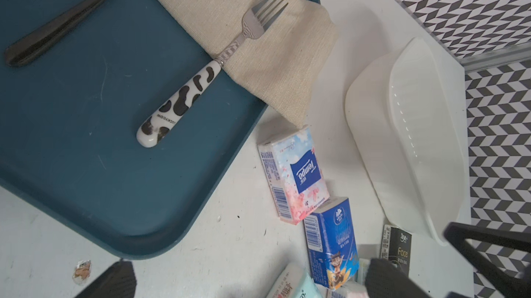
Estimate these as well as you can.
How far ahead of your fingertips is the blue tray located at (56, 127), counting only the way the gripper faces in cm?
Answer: 7.1 centimetres
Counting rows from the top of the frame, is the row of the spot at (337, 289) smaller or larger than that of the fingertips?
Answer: larger
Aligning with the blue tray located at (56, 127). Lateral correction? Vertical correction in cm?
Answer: left 10.9 centimetres, up 1.7 centimetres
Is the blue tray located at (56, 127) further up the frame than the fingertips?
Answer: yes
